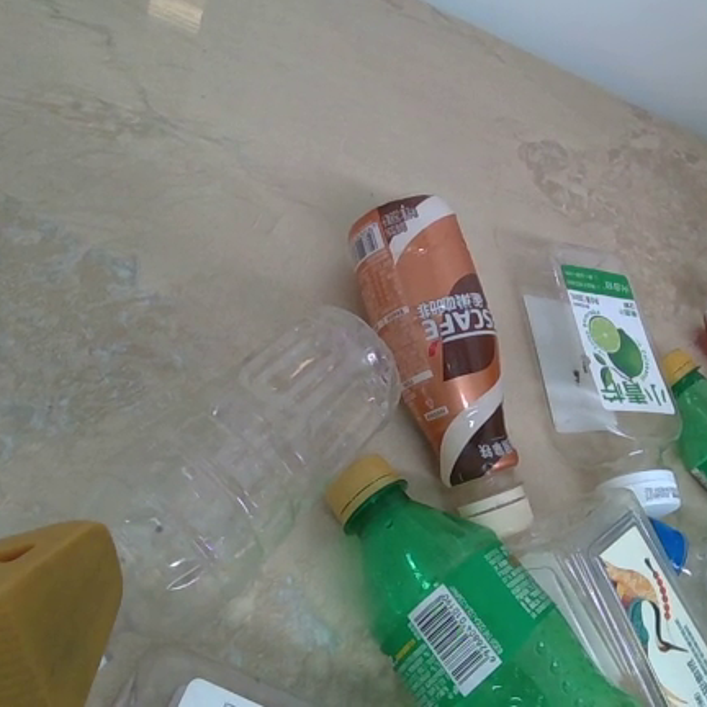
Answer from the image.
- To move the green bottle at (465,624) away from the middle of the image, do I slide it left or right?
- Right.
- Of two statements, 'the green bottle at (465,624) is left of the centre' and 'the green bottle at (465,624) is right of the centre', which is true, the first or the second?
- The second.
